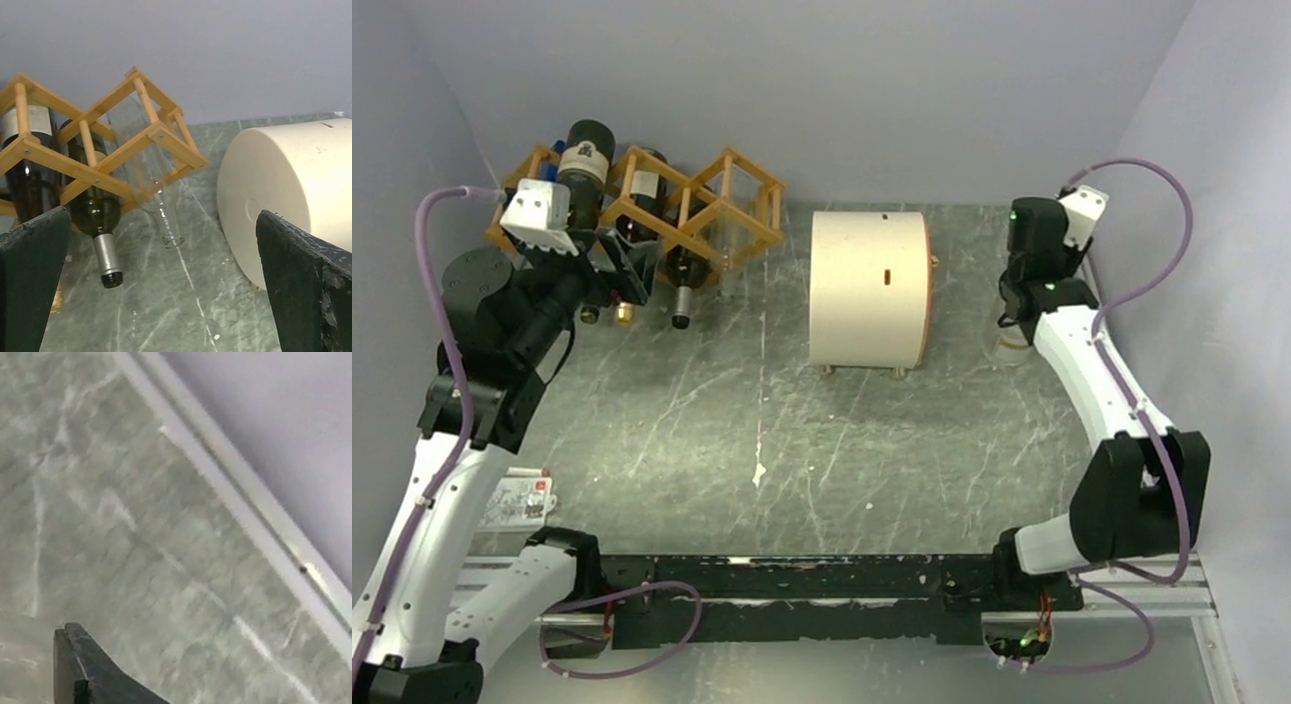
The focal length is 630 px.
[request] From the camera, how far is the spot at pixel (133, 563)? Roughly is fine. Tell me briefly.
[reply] I'd say 387 millimeters.
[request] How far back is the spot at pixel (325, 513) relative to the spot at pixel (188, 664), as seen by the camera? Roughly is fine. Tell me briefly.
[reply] Estimated 63 millimeters.
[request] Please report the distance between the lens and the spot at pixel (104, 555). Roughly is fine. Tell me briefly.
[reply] 383 millimeters from the camera.
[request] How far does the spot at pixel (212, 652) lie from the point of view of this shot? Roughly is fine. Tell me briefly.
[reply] Estimated at 384 millimeters.
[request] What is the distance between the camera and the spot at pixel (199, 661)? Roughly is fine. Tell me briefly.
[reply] It's roughly 380 millimeters from the lens.
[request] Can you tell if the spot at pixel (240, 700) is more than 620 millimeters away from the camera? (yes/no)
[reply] no
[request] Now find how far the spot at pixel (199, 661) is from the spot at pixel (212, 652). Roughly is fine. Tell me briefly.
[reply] Straight line: 10 millimeters.
